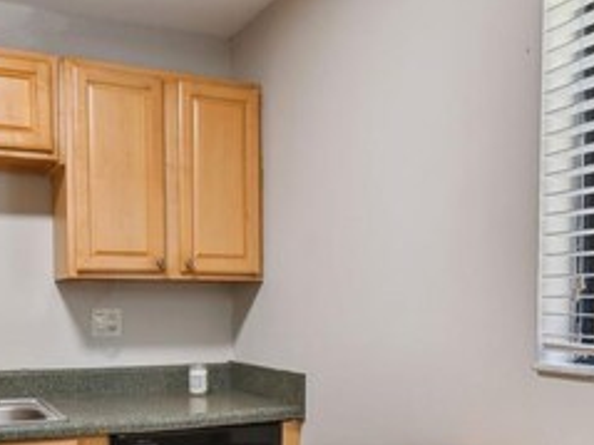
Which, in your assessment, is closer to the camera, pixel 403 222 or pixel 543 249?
pixel 543 249

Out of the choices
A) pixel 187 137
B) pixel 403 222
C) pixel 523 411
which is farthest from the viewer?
pixel 187 137

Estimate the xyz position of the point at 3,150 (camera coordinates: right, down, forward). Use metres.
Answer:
(-1.03, -0.24, 2.40)

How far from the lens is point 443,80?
1937mm

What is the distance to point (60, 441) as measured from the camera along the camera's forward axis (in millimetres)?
2081

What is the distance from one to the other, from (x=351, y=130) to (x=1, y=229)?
140cm

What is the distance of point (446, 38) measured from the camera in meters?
1.94

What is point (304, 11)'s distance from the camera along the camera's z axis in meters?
2.61

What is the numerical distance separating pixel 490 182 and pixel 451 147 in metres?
0.17

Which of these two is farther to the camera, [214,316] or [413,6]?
[214,316]

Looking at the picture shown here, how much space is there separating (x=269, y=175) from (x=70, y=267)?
0.85 meters

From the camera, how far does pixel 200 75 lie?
306 centimetres

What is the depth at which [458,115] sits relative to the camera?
6.18 ft

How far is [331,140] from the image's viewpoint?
2413mm

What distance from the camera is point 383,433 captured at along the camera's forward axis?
6.79 feet

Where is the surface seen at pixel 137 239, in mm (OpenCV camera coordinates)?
(-609, 72, 2622)

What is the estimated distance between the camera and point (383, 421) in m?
2.07

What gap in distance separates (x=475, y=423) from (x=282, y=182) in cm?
128

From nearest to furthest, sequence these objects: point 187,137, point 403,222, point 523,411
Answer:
point 523,411, point 403,222, point 187,137

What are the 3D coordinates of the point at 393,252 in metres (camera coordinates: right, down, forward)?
(0.27, 0.09, 2.08)

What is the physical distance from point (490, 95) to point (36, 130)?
5.06 feet

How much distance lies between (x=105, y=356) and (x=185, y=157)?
0.88 meters

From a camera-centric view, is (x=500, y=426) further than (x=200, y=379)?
No
